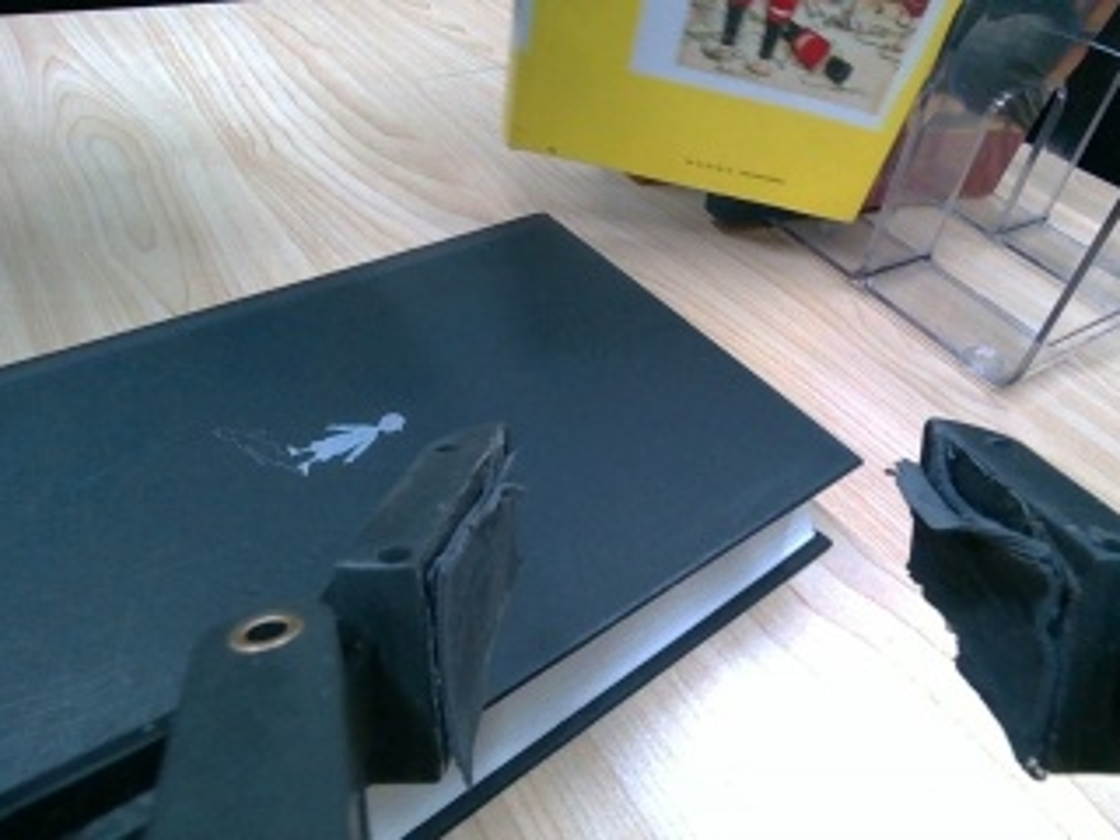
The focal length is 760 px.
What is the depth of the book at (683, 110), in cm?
29.0
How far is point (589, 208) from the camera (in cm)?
34.9
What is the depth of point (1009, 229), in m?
0.380
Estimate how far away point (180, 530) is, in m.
0.157
